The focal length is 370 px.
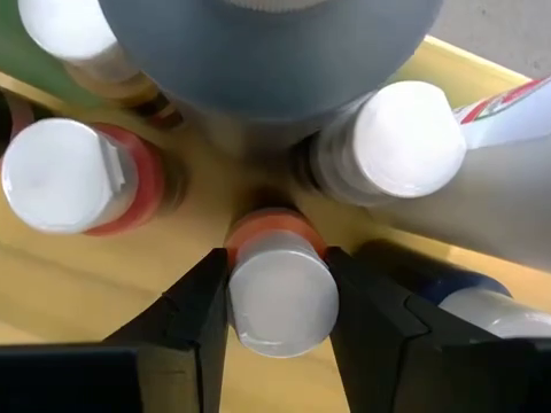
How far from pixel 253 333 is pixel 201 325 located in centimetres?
2.3

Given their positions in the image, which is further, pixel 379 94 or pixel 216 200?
pixel 216 200

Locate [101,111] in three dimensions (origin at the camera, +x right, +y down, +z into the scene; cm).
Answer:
(-8.5, -4.6, 17.6)

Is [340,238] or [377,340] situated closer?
[377,340]

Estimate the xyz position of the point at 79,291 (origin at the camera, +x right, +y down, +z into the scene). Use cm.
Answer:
(-9.8, 4.3, 18.1)

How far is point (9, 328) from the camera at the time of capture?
0.179 metres

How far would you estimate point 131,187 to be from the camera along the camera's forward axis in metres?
0.098

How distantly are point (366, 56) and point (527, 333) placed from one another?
0.079 m

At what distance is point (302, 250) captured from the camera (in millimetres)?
85

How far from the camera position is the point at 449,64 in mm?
183

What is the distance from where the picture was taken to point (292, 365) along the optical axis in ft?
0.628

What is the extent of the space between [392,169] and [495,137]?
2.2cm

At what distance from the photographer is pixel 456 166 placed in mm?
88

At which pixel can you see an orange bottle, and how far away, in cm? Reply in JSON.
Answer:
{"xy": [276, 270], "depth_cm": 8.3}

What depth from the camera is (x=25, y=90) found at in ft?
0.563

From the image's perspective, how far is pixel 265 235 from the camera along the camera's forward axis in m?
0.097

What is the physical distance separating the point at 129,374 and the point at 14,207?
66 millimetres

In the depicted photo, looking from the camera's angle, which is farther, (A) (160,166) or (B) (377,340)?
(A) (160,166)
